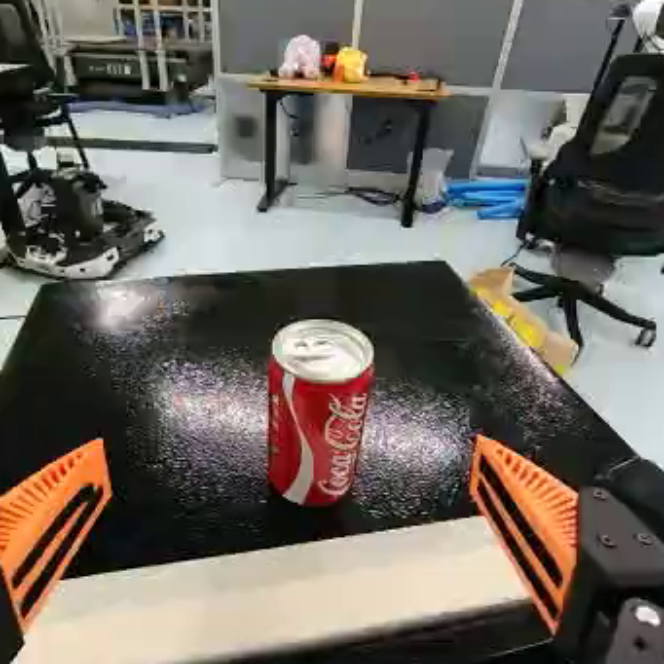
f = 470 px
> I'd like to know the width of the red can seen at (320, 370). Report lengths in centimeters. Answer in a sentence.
Measured across, the red can seen at (320, 370) comes to 5.1 centimeters.
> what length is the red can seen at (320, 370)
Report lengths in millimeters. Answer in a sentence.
The estimate for the length of the red can seen at (320, 370) is 111 millimeters.
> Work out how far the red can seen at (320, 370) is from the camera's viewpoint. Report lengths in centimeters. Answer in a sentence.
From where the picture was taken, the red can seen at (320, 370) is about 23.2 centimeters away.
